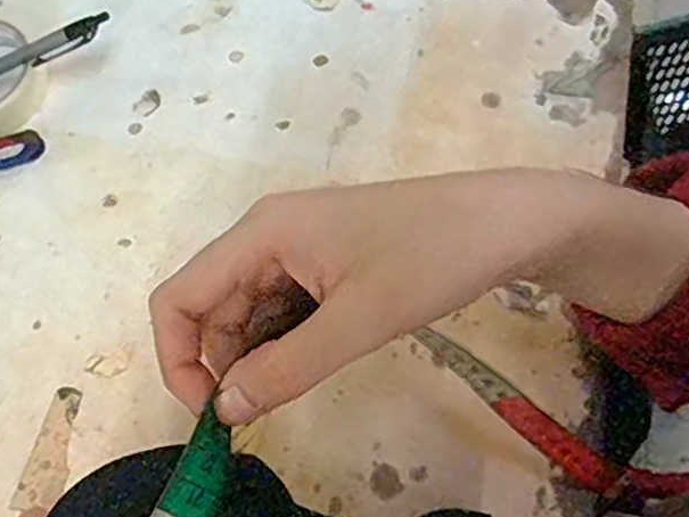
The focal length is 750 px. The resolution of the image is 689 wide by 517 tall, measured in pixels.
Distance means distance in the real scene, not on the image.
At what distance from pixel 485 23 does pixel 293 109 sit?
0.466ft

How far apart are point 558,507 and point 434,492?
0.06 meters

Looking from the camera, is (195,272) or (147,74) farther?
(147,74)

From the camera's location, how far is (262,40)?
1.626ft

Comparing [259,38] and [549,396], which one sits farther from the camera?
[259,38]

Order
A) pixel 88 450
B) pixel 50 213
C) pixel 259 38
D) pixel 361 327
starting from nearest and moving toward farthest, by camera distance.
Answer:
pixel 361 327 < pixel 88 450 < pixel 50 213 < pixel 259 38

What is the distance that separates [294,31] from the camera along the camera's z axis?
1.641ft

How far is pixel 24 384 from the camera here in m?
0.41

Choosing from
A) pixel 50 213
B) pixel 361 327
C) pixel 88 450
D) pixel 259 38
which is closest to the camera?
pixel 361 327

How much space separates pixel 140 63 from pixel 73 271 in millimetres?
153

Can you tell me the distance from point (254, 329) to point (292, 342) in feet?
0.11

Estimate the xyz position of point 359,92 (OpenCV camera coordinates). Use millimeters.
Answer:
(9, -106, 476)

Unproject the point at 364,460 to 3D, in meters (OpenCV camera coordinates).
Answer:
(0.010, 0.102, 0.387)

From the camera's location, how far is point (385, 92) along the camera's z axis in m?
0.48

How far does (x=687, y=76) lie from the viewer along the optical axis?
3.657 ft

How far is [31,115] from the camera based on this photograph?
0.47 m

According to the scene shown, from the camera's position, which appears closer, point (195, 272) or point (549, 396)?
point (195, 272)

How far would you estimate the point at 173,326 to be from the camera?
0.23 metres

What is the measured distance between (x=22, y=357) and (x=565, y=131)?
1.132ft

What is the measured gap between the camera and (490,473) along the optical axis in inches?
15.11

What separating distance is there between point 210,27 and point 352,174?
151 mm

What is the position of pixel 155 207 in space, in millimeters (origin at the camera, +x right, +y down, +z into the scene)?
(-115, -31, 448)

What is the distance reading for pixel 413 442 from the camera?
0.39 metres
